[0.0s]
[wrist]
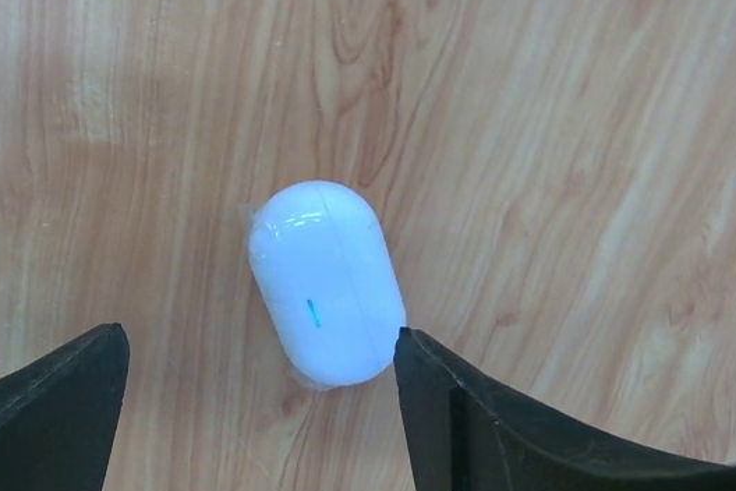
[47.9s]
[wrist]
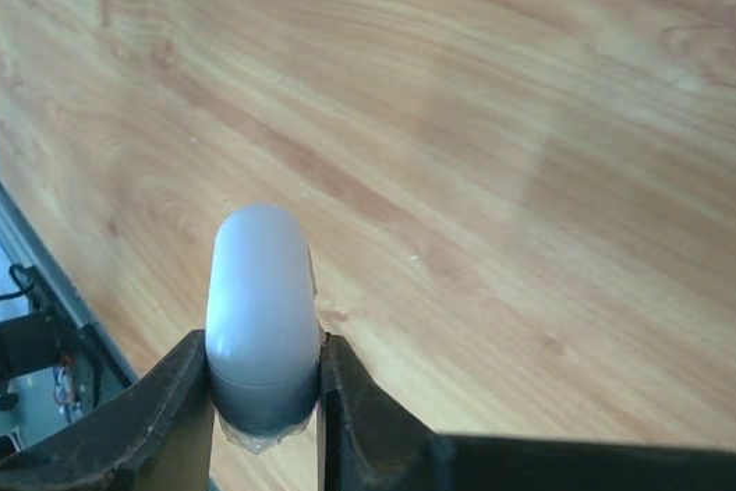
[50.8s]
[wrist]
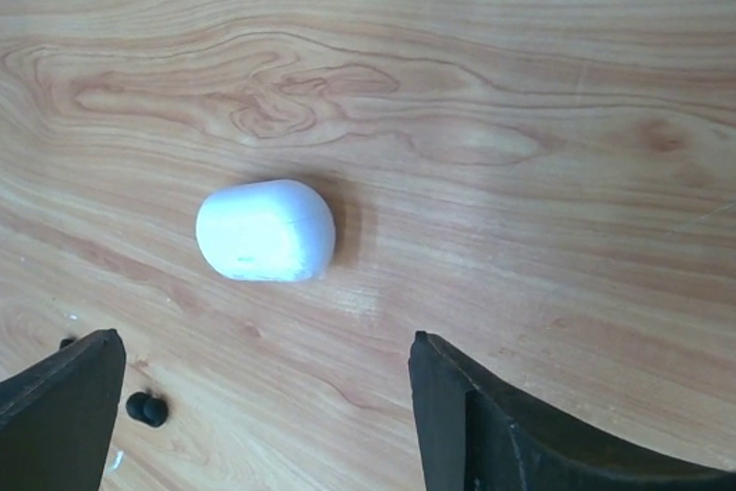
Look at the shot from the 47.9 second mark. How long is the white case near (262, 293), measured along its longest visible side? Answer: Approx. 5.8 centimetres
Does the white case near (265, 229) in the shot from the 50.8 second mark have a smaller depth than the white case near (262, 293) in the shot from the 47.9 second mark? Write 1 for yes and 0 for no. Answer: 0
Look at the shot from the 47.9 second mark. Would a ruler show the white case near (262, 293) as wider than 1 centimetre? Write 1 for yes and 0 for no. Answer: 1
